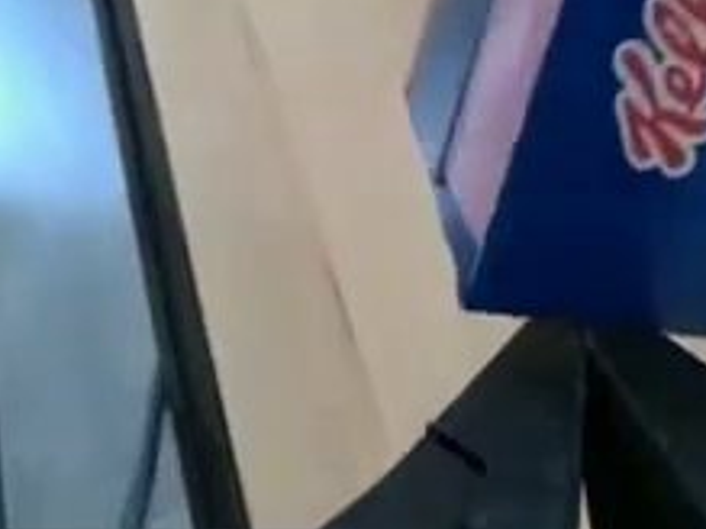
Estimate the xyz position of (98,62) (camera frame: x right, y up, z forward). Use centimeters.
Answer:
(-9.3, 7.5, 39.5)

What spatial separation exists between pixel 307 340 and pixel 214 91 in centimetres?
9.9

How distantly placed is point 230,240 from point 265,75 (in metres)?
0.05

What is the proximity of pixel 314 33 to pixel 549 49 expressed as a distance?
0.23 meters

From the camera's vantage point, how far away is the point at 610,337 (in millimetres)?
92

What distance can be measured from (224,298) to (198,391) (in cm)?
2.7

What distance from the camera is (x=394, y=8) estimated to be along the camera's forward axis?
0.937 feet

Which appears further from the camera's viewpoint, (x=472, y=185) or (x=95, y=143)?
(x=95, y=143)

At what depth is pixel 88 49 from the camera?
1.324 ft

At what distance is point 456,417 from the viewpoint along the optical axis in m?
0.08

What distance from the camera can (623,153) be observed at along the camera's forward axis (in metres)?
0.09

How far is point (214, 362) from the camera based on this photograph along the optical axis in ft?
1.02

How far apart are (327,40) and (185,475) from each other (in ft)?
0.42

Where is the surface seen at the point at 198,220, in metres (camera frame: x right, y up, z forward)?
(-0.046, 0.014, 0.330)

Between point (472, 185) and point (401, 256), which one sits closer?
point (472, 185)

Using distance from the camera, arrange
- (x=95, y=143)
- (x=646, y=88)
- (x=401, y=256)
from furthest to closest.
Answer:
1. (x=95, y=143)
2. (x=401, y=256)
3. (x=646, y=88)

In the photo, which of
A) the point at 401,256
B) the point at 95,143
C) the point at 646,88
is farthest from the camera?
the point at 95,143

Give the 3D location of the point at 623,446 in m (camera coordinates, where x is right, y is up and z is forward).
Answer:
(0.021, -0.014, 0.082)

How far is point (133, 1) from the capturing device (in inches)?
15.27

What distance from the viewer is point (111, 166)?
37.3 centimetres

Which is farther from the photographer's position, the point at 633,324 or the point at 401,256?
the point at 401,256

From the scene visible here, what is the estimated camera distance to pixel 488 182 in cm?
9.1
